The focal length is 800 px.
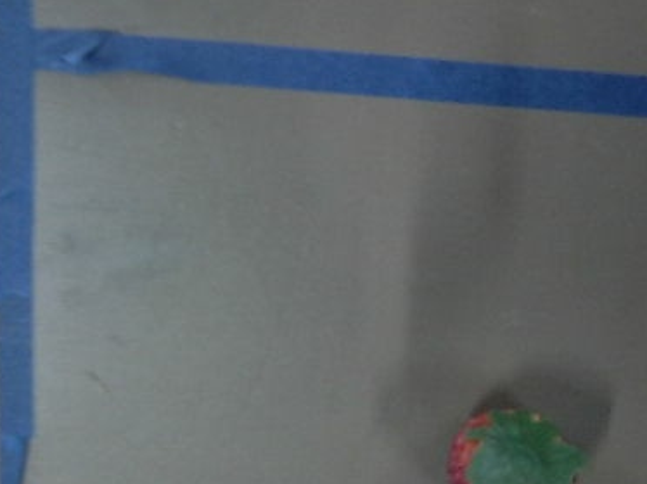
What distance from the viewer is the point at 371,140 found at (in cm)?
20.6

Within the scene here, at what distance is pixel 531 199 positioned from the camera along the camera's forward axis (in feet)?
0.68

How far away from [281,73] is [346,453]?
0.10m

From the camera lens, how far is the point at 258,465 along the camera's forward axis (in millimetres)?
226

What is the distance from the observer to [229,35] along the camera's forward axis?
20.3 centimetres

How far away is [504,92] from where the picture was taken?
0.20 m

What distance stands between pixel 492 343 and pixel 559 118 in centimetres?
6.2

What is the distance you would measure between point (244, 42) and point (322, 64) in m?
0.02

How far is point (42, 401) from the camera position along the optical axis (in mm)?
226

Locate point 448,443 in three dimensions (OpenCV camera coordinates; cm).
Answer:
(3.5, 5.6, 22.1)

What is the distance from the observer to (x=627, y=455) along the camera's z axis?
0.719 ft

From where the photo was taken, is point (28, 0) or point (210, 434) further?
point (210, 434)

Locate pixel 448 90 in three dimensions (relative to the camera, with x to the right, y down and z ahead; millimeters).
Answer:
(32, -38, 202)

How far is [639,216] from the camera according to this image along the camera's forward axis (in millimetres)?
206

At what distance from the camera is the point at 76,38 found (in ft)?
0.67

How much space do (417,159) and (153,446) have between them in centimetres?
10.8

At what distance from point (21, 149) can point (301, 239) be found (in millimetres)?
75

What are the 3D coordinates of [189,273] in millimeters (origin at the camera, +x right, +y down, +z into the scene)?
(-35, 9, 216)
